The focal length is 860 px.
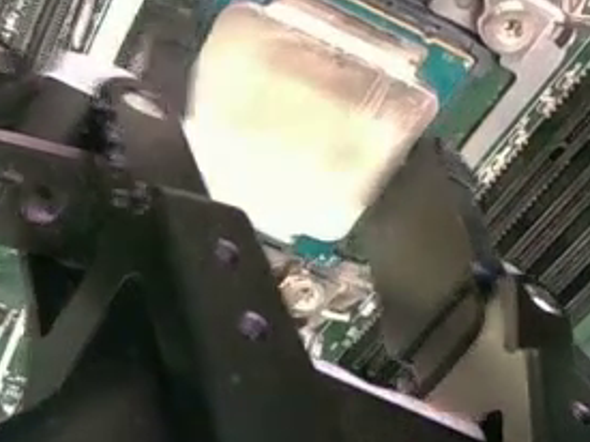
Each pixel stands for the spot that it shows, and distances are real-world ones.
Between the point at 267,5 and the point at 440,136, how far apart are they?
4.5cm

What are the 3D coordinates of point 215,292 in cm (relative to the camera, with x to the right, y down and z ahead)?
(-0.8, 0.7, 8.1)

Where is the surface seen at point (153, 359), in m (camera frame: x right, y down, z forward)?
(-0.013, 0.013, 0.078)

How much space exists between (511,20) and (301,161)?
4.3 cm

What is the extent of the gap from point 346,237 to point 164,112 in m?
0.068

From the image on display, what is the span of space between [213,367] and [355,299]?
0.115 m

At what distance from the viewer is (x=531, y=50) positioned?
14.7cm

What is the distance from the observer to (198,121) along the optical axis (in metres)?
0.145

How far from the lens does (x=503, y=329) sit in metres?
0.114

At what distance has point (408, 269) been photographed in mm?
141

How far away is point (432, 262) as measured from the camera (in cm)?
13.6

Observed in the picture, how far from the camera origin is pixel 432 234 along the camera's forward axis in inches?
5.49

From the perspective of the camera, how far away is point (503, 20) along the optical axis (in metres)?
0.140

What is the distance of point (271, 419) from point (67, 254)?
0.148 feet

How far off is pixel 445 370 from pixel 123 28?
0.078m

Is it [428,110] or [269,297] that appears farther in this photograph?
[428,110]

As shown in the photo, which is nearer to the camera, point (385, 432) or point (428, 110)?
point (385, 432)

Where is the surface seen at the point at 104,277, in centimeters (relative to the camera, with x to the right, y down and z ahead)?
(-2.2, 0.6, 9.6)

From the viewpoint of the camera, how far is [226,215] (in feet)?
0.304

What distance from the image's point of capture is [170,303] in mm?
80
